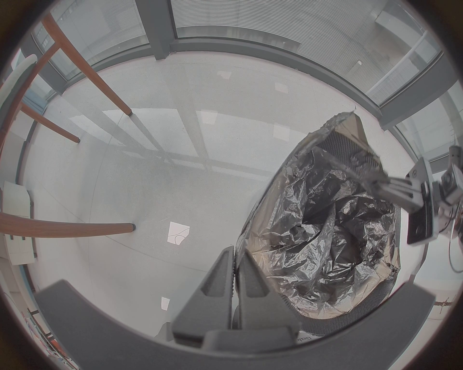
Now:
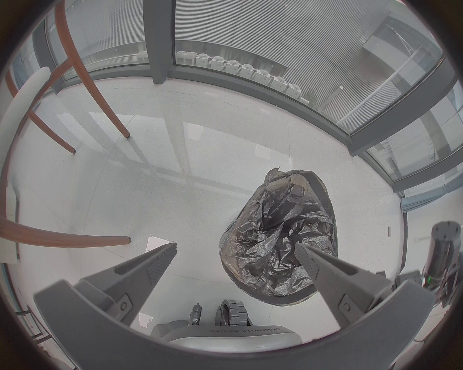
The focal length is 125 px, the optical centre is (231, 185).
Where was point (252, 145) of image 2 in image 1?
[275, 110]
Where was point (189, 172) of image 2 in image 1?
[201, 144]
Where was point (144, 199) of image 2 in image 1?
[150, 180]
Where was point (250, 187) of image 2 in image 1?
[277, 159]
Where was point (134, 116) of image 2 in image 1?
[138, 96]
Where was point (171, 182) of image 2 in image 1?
[180, 158]
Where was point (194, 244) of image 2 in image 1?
[210, 231]
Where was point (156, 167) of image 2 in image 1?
[162, 143]
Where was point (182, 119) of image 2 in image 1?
[189, 88]
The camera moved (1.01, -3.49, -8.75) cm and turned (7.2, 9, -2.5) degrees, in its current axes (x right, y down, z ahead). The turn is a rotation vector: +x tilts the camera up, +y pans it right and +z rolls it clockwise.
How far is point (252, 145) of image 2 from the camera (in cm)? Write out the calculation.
In image 1: (275, 110)
Lens distortion: too large to triangulate
Depth ≈ 54.3 cm
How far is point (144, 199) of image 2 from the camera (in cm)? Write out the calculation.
In image 1: (150, 180)
Lens distortion: too large to triangulate
Depth ≈ 38.1 cm
